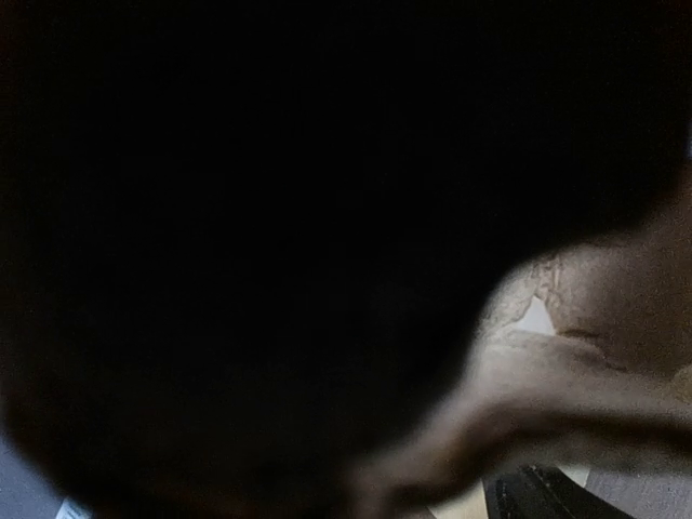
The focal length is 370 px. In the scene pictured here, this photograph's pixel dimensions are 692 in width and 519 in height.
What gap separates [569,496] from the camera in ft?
0.179

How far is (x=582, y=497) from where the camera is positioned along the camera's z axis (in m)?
0.053
